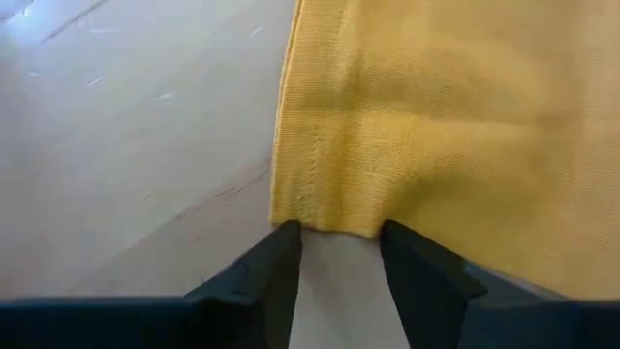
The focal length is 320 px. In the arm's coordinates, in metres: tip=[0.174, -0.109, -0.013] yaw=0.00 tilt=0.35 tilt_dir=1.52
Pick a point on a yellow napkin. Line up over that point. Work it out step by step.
Yellow napkin: pixel (449, 130)
Going straight down, the gripper lands at: (341, 232)
Error right in the picture: about 0.032 m
Error up in the picture: about 0.034 m
Picture right, in the arm's axes = (cos(yaw), sin(yaw)) = (cos(0.00), sin(0.00)) = (1.000, 0.000)
Picture up, in the arm's axes = (-sin(yaw), cos(yaw)) = (0.000, 1.000)
Move = error right * picture right + error up * picture up = 0.032 * (1.000, 0.000) + 0.034 * (0.000, 1.000) = (0.032, 0.034) m
Target = tip + move = (0.174, -0.109) + (0.032, 0.034) = (0.206, -0.075) m
Distance to move = sqrt(0.032^2 + 0.034^2) = 0.047 m
Already lined up (within 0.02 m)? 0.047 >= 0.02, so no
